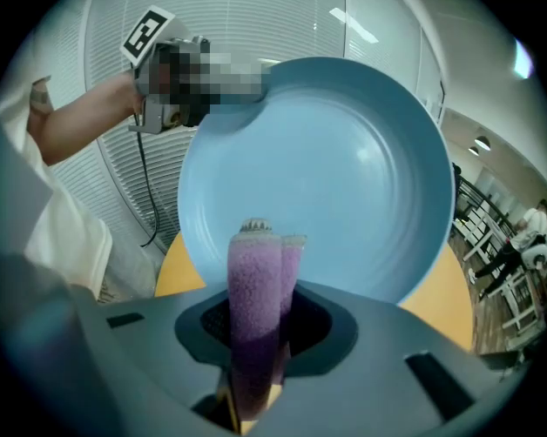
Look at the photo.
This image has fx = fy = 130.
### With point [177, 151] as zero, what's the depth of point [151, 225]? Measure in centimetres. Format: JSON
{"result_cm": 13.6}

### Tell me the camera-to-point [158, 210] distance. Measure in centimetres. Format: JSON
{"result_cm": 53.2}

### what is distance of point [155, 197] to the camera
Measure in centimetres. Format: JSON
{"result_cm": 48.9}

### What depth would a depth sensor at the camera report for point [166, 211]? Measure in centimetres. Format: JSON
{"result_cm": 55.8}

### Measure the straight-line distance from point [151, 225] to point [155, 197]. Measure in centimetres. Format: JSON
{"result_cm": 18.5}

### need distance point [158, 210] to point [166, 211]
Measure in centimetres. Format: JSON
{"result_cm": 4.1}

